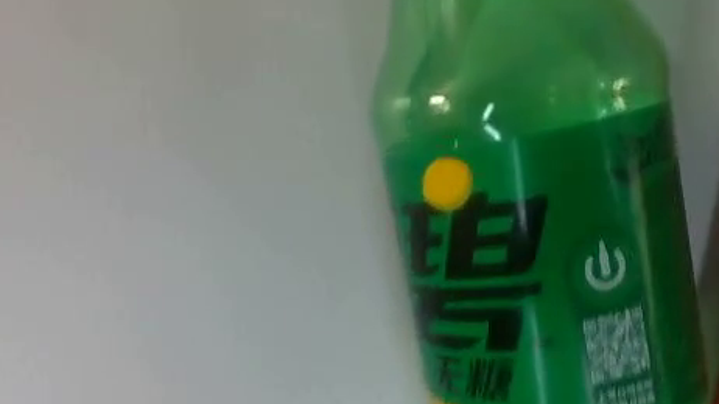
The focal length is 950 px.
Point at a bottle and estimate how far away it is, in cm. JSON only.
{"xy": [522, 104], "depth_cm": 17.9}
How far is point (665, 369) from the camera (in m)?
0.186
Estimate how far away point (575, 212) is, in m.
0.177
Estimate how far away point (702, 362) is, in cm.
20.1
